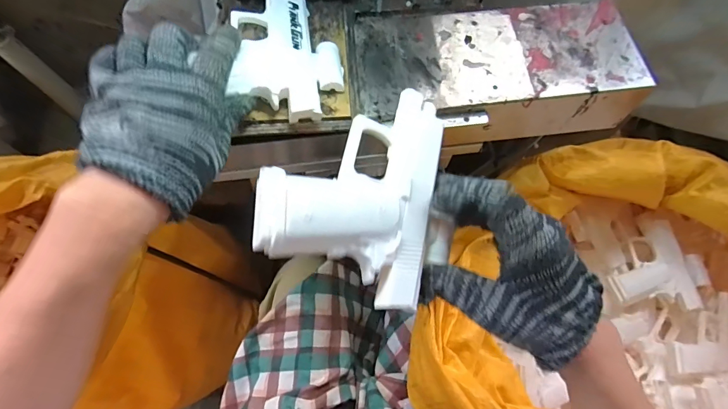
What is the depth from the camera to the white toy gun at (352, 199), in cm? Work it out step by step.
Opposite edges: (405, 89), (405, 309)
Physical span across the line of sight: about 13.5 cm
Span in pixels = 309 - 89 = 220 px
Focal length: about 390 px
Depth = focal length * physical span / span in pixels = 390 * 13.5 / 220 = 23.9 cm
